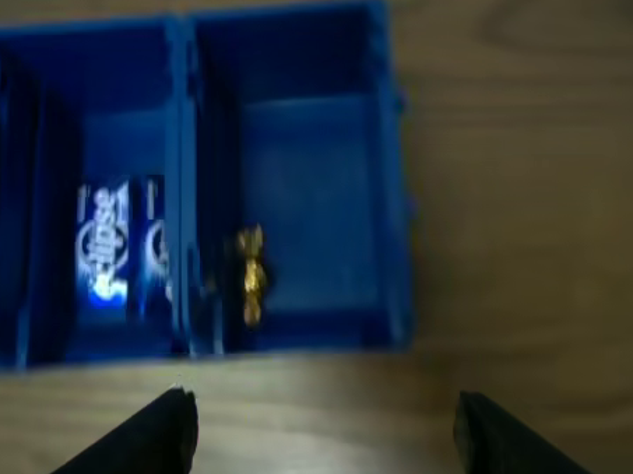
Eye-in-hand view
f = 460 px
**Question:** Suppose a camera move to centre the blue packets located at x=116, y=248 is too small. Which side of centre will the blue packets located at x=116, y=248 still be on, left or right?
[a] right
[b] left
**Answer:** [b] left

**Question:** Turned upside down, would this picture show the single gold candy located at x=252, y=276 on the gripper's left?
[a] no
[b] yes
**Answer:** [a] no

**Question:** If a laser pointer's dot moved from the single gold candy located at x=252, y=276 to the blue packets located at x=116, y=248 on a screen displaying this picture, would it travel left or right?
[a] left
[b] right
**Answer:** [a] left

